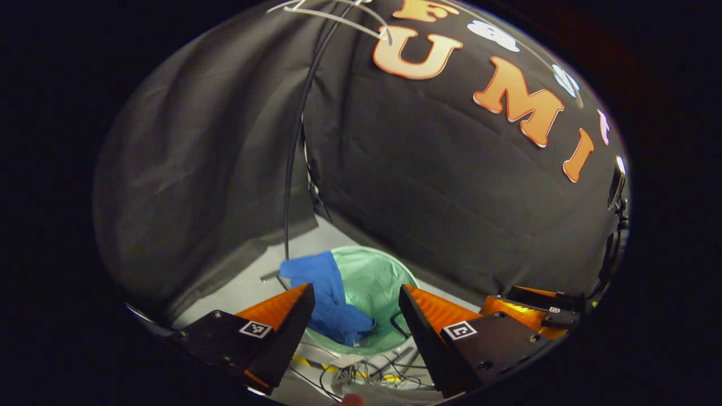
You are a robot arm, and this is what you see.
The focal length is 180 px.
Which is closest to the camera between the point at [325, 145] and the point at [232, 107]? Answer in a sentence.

From the camera's viewpoint, the closer of the point at [325, 145] and the point at [232, 107] is the point at [232, 107].

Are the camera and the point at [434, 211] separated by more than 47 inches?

No.

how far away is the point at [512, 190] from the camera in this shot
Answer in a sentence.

The distance from the camera to the point at [512, 190] is 20.2 inches.

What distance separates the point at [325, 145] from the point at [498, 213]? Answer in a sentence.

The segment joining the point at [325, 145] and the point at [498, 213] has a length of 33.1 inches.

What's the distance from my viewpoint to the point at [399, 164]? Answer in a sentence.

The picture puts the point at [399, 164] at a depth of 26.8 inches.

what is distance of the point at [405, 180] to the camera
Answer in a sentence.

In this image, the depth of the point at [405, 180] is roughly 27.9 inches.

